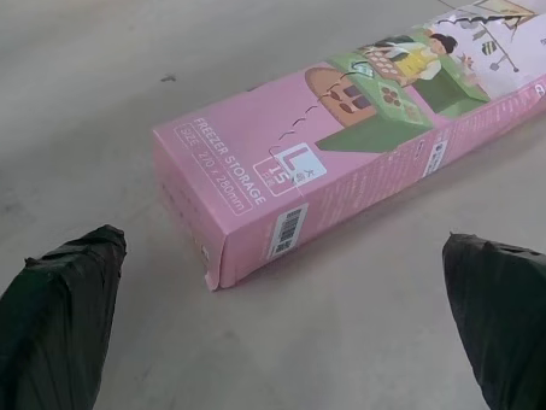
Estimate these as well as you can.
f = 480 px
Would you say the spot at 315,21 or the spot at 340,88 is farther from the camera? The spot at 315,21, it's more distant.
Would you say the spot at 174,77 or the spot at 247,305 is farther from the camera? The spot at 174,77, it's more distant.
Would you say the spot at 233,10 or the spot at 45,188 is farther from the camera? The spot at 233,10, it's more distant.
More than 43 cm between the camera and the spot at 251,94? no
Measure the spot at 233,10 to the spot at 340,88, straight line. The distance is about 14.3 cm.
